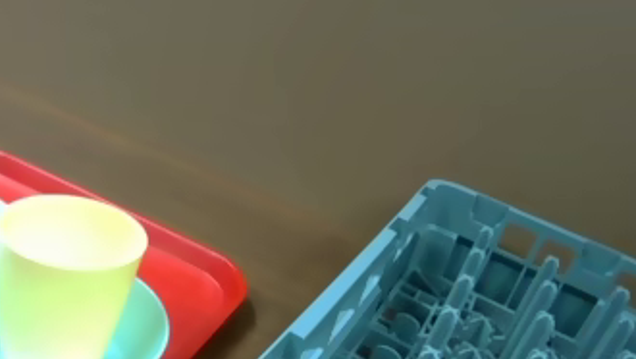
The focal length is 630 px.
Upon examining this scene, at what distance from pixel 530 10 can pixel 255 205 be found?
30.9 centimetres

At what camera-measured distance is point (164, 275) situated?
0.462m

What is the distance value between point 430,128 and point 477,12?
0.357 ft

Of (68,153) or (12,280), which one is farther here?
(68,153)

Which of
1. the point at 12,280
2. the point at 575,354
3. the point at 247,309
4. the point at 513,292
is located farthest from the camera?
the point at 513,292

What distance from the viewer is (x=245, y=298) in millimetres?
477

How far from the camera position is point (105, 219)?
0.342m

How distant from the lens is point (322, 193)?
2.118 ft

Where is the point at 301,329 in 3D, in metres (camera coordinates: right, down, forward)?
(-0.008, 0.068, 0.283)

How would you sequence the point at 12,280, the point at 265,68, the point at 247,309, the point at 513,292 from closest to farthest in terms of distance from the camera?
1. the point at 12,280
2. the point at 247,309
3. the point at 513,292
4. the point at 265,68

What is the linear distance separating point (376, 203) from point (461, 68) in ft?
0.500

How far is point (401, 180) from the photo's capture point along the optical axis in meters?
0.617

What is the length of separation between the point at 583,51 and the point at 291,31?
258 mm

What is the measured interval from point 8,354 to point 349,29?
1.350 ft

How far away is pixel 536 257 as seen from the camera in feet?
1.814

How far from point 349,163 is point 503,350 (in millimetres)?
233

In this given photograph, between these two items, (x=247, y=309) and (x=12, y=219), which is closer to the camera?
(x=12, y=219)

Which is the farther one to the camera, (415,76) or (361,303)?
(415,76)

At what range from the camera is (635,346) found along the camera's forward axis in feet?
1.631

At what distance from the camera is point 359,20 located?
590mm

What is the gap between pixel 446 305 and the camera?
1.626ft

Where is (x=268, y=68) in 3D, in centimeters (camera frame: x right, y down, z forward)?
(-5.1, -11.0, 62.8)

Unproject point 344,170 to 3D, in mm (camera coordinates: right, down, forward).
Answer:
(24, -8, 632)
